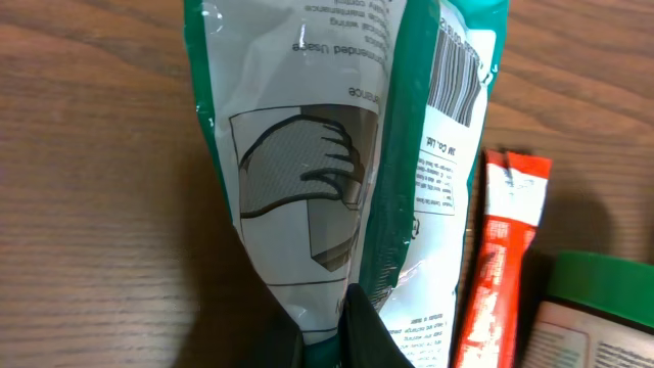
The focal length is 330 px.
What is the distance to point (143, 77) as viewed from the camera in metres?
0.126

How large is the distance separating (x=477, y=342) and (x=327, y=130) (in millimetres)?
125

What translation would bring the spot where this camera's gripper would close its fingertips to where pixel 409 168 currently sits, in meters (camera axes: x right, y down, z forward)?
(0.030, -0.040, 0.028)

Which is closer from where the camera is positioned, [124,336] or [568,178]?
[124,336]

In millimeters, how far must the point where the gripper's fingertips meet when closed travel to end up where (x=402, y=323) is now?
50

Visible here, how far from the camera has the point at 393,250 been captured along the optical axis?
0.398ft

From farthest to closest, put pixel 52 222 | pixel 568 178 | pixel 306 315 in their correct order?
pixel 568 178 → pixel 52 222 → pixel 306 315

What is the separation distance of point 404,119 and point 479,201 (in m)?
0.067

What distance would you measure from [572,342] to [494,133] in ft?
0.318

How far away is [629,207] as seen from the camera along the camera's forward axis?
7.52 inches

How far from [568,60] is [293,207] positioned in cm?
19.2

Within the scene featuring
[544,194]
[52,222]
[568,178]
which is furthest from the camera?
[568,178]

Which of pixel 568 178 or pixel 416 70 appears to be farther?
pixel 568 178

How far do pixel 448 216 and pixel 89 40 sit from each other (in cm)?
15.3

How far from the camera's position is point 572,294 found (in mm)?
138

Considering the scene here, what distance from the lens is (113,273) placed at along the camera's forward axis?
122mm

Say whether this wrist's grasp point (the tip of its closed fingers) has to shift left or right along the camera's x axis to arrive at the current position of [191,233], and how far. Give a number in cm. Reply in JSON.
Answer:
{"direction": "left", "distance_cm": 5.3}

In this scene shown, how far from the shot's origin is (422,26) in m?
0.123

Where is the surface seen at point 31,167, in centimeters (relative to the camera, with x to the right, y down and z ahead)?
(-10.5, -0.6, 11.6)

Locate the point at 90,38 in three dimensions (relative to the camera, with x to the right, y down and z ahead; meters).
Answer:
(-0.089, -0.054, 0.122)

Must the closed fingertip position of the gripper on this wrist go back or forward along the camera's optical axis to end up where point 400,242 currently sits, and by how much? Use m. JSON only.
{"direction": "forward", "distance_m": 0.027}

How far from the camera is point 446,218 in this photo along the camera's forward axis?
0.135 meters

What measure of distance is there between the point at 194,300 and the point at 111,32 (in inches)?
4.21

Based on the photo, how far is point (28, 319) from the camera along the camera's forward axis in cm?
11.5

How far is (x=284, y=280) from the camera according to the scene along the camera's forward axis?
7.3 cm

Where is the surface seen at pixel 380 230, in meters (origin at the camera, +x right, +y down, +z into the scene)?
(0.018, 0.016, 0.118)
